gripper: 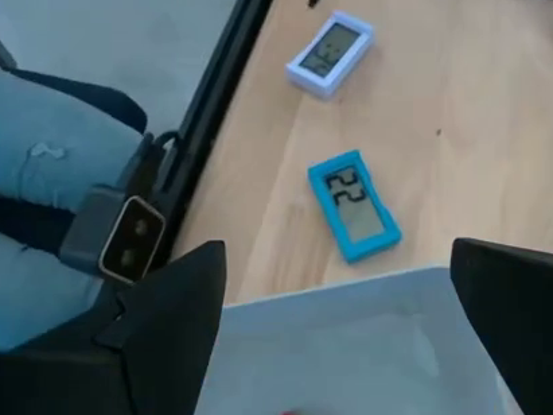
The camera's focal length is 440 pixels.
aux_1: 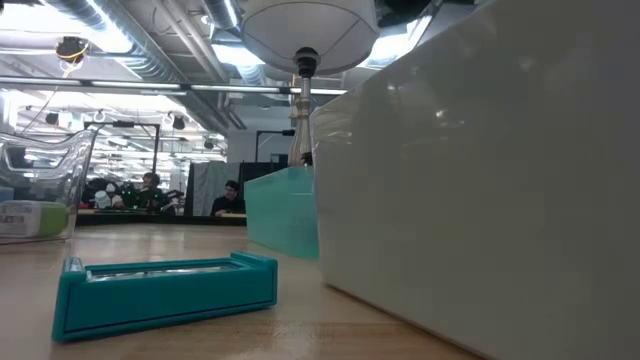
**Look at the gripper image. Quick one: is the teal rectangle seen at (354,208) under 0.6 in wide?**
No

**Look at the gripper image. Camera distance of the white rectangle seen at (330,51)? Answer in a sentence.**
The white rectangle seen at (330,51) is at a depth of 12 in.

